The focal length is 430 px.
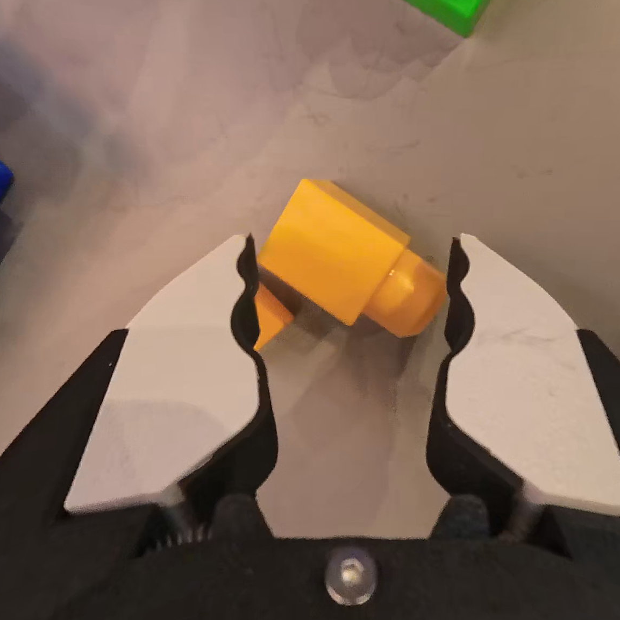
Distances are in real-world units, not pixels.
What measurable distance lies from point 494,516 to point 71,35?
21.4 centimetres

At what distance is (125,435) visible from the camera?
0.07m

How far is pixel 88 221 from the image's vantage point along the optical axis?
0.19 meters

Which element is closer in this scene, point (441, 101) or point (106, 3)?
point (441, 101)

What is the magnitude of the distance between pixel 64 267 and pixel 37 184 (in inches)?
1.45

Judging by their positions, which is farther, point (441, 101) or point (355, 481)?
point (355, 481)

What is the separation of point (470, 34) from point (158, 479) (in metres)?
0.15

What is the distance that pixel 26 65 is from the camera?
0.599ft

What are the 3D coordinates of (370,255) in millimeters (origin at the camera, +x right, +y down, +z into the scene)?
(20, -18, 131)

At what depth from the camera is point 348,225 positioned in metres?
0.13

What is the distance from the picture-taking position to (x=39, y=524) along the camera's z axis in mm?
64

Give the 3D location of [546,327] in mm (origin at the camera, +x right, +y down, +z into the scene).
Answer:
(50, 3, 86)

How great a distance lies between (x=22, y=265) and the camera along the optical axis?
0.689 ft

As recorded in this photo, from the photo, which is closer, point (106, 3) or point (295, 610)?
point (295, 610)

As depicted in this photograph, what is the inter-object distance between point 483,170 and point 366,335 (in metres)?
0.07

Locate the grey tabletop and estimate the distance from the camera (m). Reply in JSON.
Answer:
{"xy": [229, 8], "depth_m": 0.153}

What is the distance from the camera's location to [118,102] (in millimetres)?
175

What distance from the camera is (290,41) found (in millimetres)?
150
